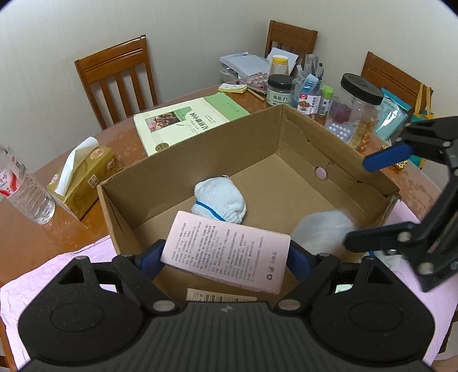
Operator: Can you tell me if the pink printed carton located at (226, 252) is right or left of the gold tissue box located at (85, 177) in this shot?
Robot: right
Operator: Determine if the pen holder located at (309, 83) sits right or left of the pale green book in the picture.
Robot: right
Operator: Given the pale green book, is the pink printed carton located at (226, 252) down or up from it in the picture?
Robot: down
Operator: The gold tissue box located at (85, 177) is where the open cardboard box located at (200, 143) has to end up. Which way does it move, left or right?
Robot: left
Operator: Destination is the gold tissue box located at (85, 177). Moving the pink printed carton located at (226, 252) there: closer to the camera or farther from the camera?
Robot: farther
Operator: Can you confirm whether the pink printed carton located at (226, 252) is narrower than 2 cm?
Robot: no
